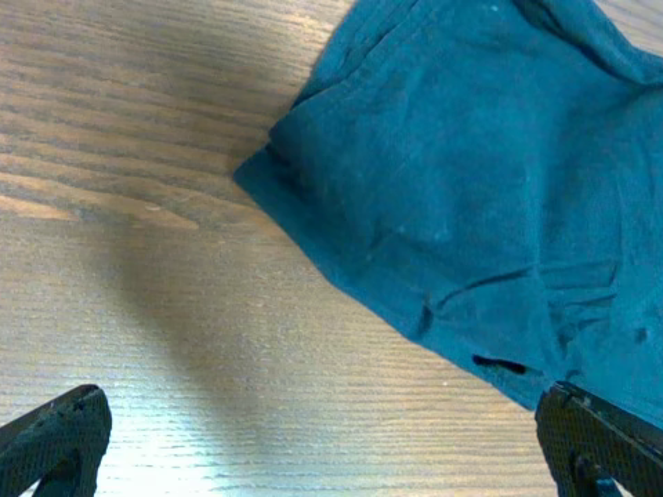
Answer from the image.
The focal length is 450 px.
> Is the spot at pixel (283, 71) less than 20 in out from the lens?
yes
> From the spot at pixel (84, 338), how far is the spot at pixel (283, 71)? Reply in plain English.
They're about 7.4 in apart.
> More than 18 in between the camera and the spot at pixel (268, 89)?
no
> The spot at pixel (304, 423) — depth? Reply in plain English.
About 9.5 in.
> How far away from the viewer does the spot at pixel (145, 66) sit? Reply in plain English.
That's 9.8 in.
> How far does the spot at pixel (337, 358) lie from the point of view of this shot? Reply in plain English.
10.0 in or so.
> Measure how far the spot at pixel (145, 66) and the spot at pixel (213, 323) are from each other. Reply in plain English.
Estimated: 5.8 in.
